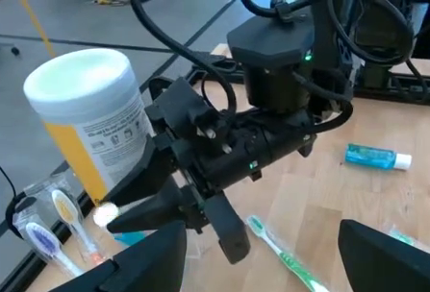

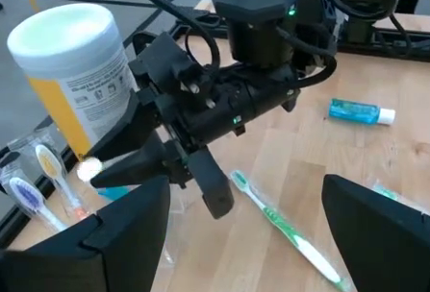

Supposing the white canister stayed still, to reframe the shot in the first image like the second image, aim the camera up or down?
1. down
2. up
1
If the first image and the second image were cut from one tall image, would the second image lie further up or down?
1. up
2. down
2
